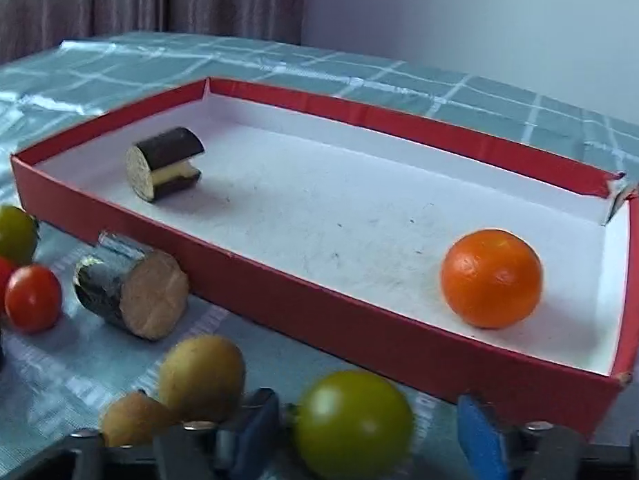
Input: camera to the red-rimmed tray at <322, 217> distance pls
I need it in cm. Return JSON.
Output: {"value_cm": 27.3}
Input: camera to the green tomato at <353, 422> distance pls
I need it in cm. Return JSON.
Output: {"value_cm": 12.1}
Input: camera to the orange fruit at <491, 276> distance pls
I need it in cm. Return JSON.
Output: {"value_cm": 19.9}
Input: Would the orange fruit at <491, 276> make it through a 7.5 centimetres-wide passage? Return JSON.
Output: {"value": true}
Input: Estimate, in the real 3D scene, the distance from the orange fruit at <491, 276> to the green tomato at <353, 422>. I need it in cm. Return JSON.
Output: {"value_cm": 10.0}
